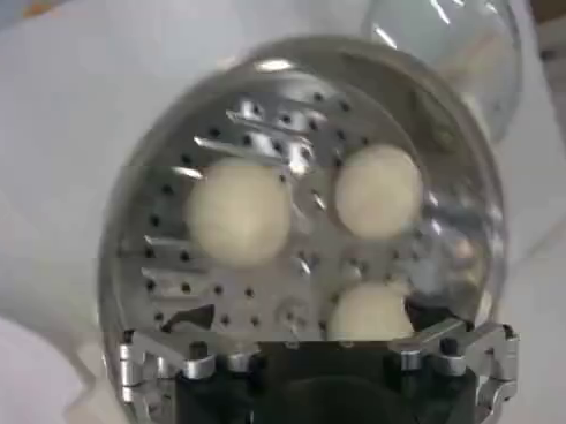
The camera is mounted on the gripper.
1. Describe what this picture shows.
A gripper is held over a round metal steamer with holes in its base and three pale, round buns inside, all on a white surface.
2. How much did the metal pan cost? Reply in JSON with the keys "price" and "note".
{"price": null, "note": "The photo doesn't show what the pan cost, so I can't tell."}
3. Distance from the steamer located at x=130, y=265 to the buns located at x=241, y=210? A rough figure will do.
That's roughly 9cm.
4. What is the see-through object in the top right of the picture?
It looks like a clear glass lid, only partly in view.
